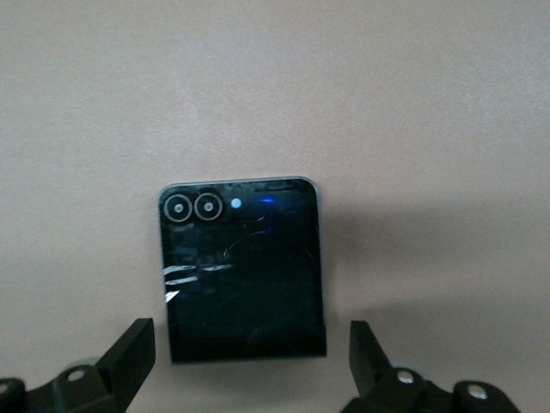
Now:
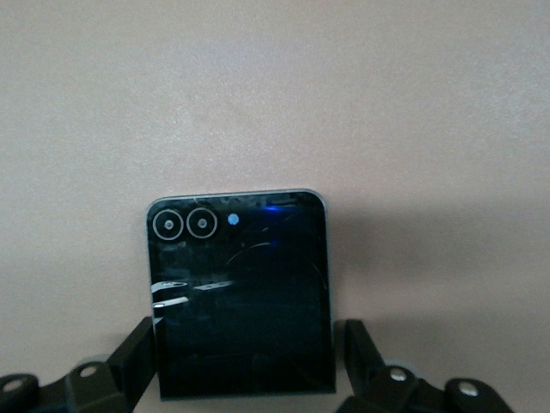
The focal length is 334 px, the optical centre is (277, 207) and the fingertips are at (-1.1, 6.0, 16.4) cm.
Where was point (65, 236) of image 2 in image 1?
[82, 220]
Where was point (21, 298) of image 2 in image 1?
[42, 277]
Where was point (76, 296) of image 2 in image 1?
[92, 274]
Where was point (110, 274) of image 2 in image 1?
[124, 253]
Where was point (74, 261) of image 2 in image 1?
[91, 243]
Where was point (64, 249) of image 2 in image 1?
[82, 231]
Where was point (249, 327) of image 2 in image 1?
[251, 301]
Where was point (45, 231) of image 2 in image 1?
[64, 215]
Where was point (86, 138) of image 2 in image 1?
[101, 130]
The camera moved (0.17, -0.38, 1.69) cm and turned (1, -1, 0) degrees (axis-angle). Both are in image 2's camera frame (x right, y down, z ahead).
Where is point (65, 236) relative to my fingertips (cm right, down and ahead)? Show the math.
In image 1: (82, 220)
Lens distortion: small
Corrected for the turn = (82, 220) rotated by (-1, 1, 0) degrees = (90, 226)
Parallax in x = 90 - 65 = 25 px
Pixels from centre = 90 - 277 = -187 px
Depth = (focal length * move right - pixels from centre * move ahead) / parallax = (334 * 0.17 - (-187) * 1.69) / 25 = (56.78 - (-316.03)) / 25 = 372.81 / 25 = 14.9 cm
Right of the camera = (x - centre x) * depth / focal length = (65 - 277) * 14.9 / 334 = -9.5 cm
Down from the camera = (y - centre y) * depth / focal length = (236 - 207) * 14.9 / 334 = 1.3 cm
From the fingertips = (right, down, depth) - fingertips = (-9.5, 1.3, 14.9) - (-1.1, 6.0, 16.4) = (-8.4, -4.7, -1.5) cm
Between the fingers? no
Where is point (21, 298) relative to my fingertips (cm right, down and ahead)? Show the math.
In image 1: (42, 277)
Lens distortion: small
Corrected for the turn = (42, 277) rotated by (-1, 1, 0) degrees = (50, 282)
Parallax in x = 50 - 21 = 29 px
Pixels from centre = 50 - 277 = -227 px
Depth = (focal length * move right - pixels from centre * move ahead) / parallax = (334 * 0.17 - (-227) * 1.69) / 29 = (56.78 - (-383.63)) / 29 = 440.41 / 29 = 15.2 cm
Right of the camera: about -11.8 cm
Down from the camera: about 4.2 cm
From the fingertips = (right, down, depth) - fingertips = (-11.8, 4.2, 15.2) - (-1.1, 6.0, 16.4) = (-10.7, -1.8, -1.2) cm
Between the fingers? no
